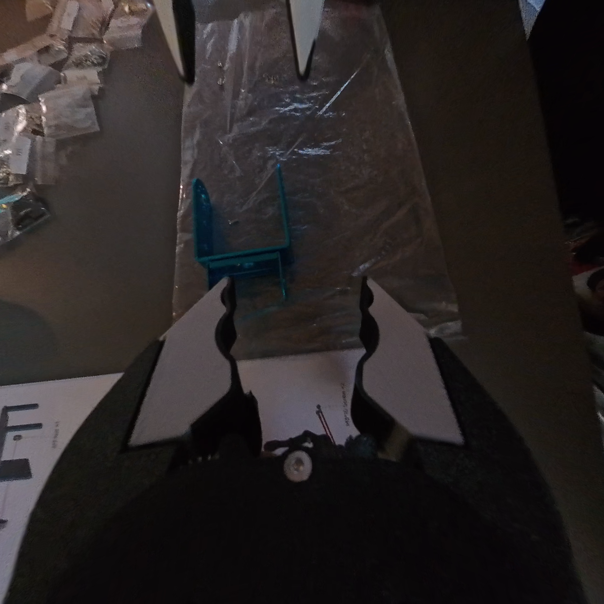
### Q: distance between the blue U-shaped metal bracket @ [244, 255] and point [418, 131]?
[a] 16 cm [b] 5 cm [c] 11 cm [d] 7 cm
[a]

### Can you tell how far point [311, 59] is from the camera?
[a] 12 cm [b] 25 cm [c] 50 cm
[a]

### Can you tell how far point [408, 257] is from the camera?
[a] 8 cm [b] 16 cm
[b]

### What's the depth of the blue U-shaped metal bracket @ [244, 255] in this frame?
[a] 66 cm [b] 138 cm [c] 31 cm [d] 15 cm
[d]

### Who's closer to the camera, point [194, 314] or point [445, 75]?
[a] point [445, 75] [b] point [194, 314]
[b]

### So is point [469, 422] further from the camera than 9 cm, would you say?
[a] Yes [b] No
[b]

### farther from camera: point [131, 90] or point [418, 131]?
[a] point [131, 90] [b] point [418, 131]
[a]

